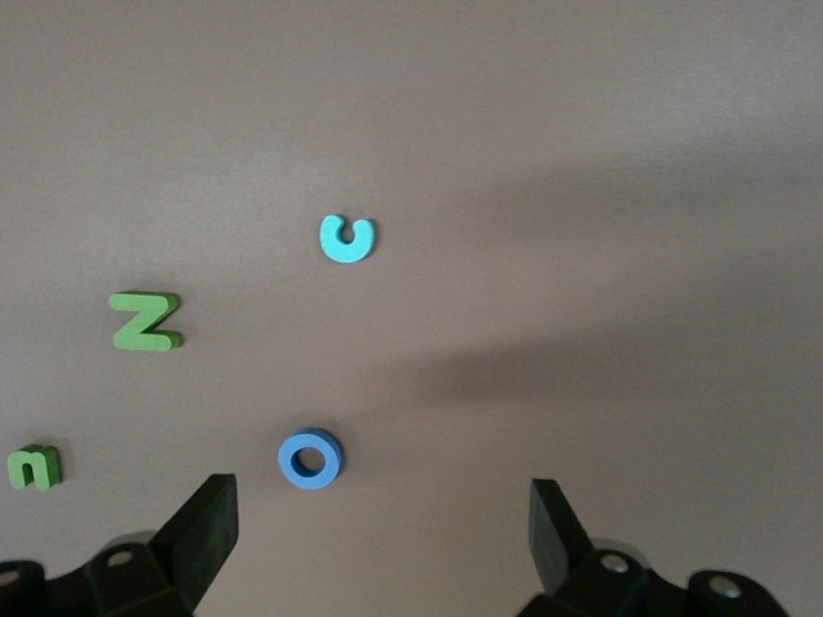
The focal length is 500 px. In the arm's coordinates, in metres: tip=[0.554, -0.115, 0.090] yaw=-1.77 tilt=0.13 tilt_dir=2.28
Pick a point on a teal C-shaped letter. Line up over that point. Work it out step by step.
Teal C-shaped letter: pixel (341, 251)
Spot straight below the gripper: (409, 400)
Offset right in the image ≈ -0.029 m
Offset up in the image ≈ 0.078 m
Image right, in the arm's axes = (cos(yaw), sin(yaw)) = (cos(-1.77), sin(-1.77)) = (-0.198, -0.980)
Image up, in the arm's axes = (-sin(yaw), cos(yaw)) = (0.980, -0.198)
Move = offset right × image right + offset up × image up = -0.029 × (-0.198, -0.980) + 0.078 × (0.980, -0.198) = (0.082, 0.013) m
New position = tip + move = (0.554, -0.115) + (0.082, 0.013) = (0.636, -0.102) m
Length of the move = √(0.082² + 0.013²) = 0.083 m
Lined up already (within 0.02 m)? 0.083 ≥ 0.02, so no
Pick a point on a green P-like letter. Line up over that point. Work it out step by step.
Green P-like letter: pixel (35, 463)
Spot straight below the gripper: (409, 400)
Offset right in the image ≈ -0.209 m
Offset up in the image ≈ -0.036 m
Image right, in the arm's axes = (cos(yaw), sin(yaw)) = (cos(-1.77), sin(-1.77)) = (-0.198, -0.980)
Image up, in the arm's axes = (-sin(yaw), cos(yaw)) = (0.980, -0.198)
Move = offset right × image right + offset up × image up = -0.209 × (-0.198, -0.980) + (-0.036) × (0.980, -0.198) = (0.006, 0.212) m
New position = tip + move = (0.554, -0.115) + (0.006, 0.212) = (0.560, 0.097) m
Length of the move = √(0.006² + 0.212²) = 0.212 m
Lined up already (within 0.02 m)? 0.212 ≥ 0.02, so no
